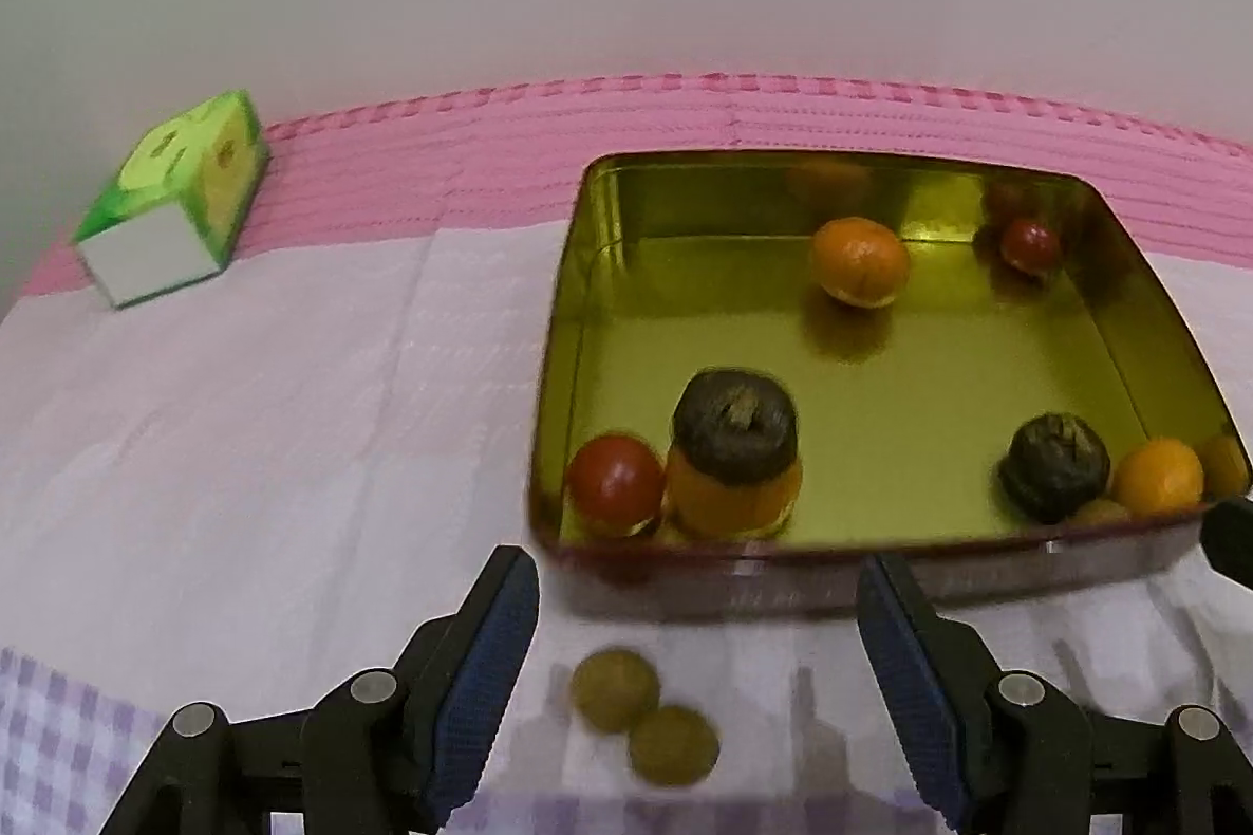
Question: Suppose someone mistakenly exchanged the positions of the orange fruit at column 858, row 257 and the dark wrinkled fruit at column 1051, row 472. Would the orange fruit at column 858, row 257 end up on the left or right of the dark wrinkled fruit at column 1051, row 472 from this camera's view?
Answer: right

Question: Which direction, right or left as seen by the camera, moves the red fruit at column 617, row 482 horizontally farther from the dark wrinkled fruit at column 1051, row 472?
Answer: left

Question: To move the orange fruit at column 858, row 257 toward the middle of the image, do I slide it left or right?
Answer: left

